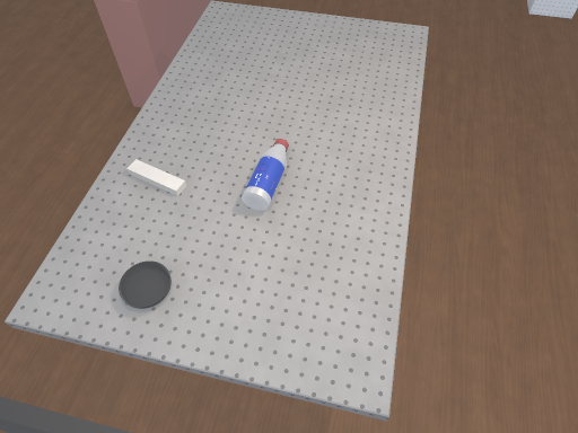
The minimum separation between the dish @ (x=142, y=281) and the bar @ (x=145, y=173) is 16cm.
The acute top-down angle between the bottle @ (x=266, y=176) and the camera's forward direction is 19 deg.
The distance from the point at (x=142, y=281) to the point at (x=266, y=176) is 29cm.
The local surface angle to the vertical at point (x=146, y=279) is 90 deg.
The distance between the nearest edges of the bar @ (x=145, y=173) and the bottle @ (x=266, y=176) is 13cm.
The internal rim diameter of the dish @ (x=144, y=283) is 8cm.
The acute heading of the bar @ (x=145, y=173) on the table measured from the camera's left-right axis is 28 deg.
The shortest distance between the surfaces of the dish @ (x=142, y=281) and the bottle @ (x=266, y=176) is 19cm.
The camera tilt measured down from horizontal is 54 deg.
